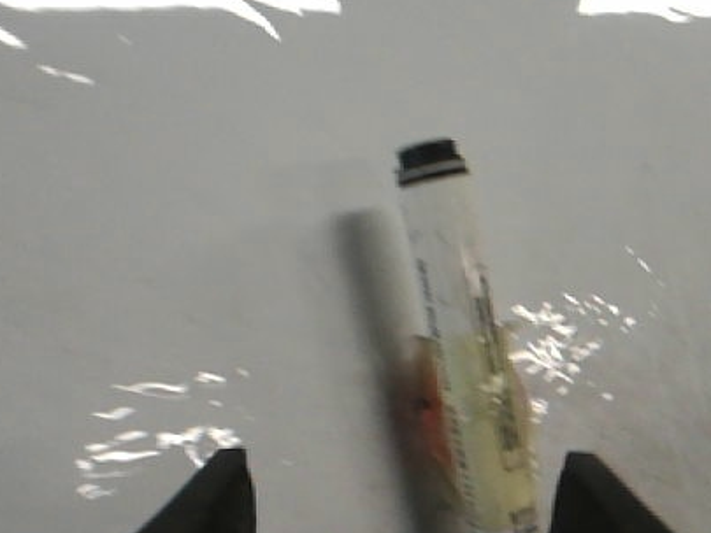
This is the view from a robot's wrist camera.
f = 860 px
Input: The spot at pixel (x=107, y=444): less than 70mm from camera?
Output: no
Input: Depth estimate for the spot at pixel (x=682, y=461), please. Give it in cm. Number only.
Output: 24.6
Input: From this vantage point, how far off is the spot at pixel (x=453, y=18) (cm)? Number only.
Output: 22.9
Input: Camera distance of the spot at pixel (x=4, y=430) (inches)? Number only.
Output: 6.4
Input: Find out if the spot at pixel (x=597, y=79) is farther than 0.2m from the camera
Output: yes
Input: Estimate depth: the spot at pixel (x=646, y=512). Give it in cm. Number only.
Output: 9.5
